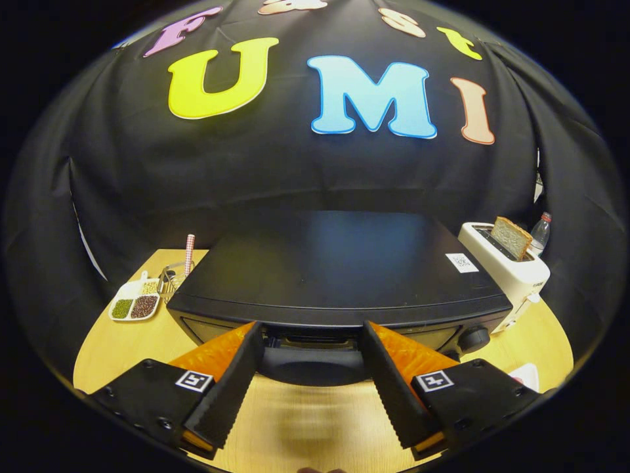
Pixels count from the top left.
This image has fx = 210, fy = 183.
Which is more close to camera, the toaster oven at (338, 263) or point (247, 140)? -> the toaster oven at (338, 263)
Where along the depth axis is point (222, 221), counting from the camera? Round it. -> 56 cm
What's nearer the camera in this picture, point (317, 213) or point (483, 329)? -> point (483, 329)
